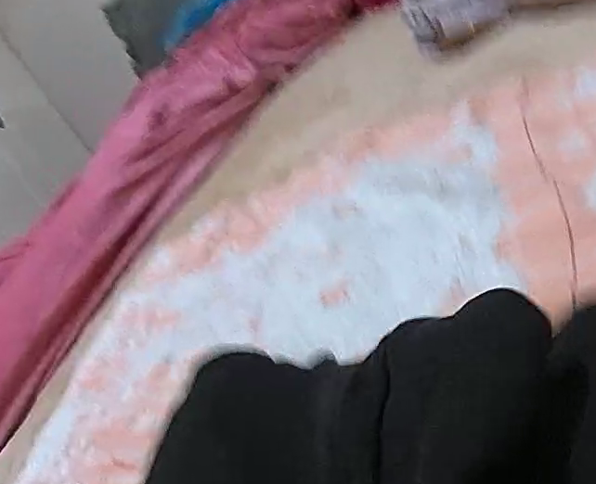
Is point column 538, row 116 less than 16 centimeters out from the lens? no
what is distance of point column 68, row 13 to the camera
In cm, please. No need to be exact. approximately 243 centimeters
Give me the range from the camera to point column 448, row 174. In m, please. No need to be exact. approximately 0.39 meters
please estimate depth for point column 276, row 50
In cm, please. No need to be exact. approximately 133 centimeters
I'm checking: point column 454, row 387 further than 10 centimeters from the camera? yes
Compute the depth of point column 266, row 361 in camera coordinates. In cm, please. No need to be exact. approximately 27 centimeters
